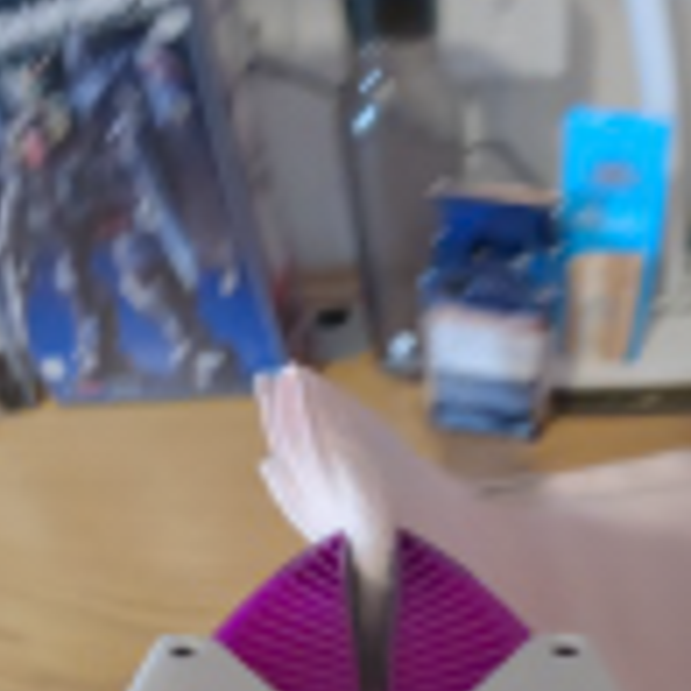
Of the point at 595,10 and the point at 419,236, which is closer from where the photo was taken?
the point at 419,236

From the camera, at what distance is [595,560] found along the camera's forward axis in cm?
28.5

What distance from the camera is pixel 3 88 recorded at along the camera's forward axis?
26.3cm

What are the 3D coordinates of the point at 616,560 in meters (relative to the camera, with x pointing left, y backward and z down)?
(-0.138, -0.282, 0.113)

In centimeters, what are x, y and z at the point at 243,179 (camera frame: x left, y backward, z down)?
(5.4, -31.3, -8.6)

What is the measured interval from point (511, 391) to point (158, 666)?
27.6cm

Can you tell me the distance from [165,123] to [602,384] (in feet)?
0.99

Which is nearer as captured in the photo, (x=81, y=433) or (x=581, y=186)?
(x=581, y=186)

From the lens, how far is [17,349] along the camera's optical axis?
1.311 feet

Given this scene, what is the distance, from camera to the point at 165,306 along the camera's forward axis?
1.206ft

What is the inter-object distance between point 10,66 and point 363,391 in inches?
11.71

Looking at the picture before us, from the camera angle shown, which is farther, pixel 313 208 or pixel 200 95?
pixel 313 208

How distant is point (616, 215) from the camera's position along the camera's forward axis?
0.30m

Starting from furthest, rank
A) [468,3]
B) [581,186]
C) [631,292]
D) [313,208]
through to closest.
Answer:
1. [313,208]
2. [468,3]
3. [631,292]
4. [581,186]

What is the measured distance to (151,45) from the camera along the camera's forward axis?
0.26 metres

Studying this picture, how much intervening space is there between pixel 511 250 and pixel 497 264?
13 millimetres

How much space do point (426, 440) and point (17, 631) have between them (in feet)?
0.93

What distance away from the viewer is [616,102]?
0.45 m

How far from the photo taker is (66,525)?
36.0 cm

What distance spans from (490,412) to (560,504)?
7.0cm

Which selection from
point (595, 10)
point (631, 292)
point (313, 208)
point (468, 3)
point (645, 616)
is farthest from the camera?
point (313, 208)

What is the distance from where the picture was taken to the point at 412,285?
366 millimetres

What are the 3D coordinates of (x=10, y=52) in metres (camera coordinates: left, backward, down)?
(0.170, -0.250, -0.142)
